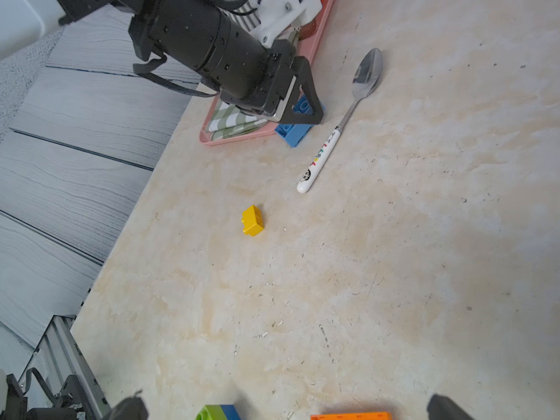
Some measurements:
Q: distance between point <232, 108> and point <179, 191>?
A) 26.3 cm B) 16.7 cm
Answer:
B
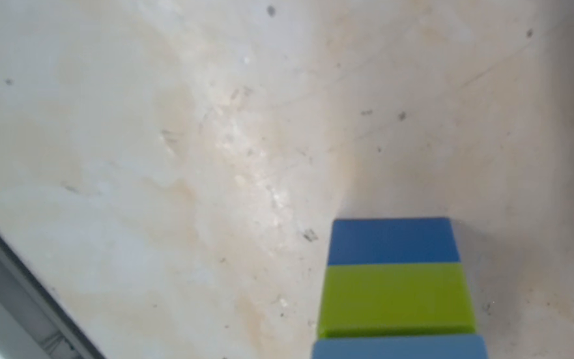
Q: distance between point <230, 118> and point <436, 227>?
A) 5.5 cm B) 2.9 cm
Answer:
A
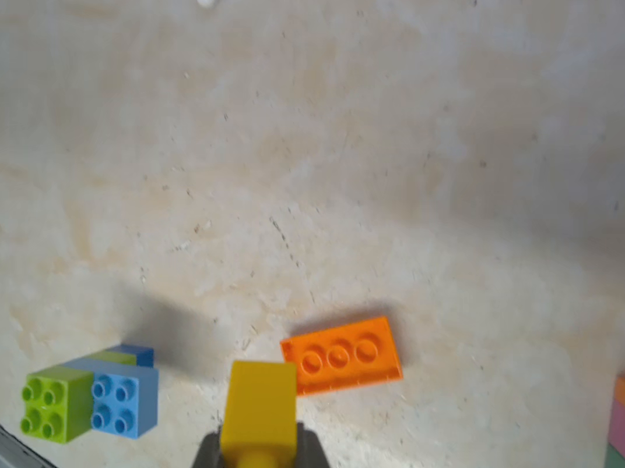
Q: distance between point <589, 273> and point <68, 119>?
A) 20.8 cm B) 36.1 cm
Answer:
B
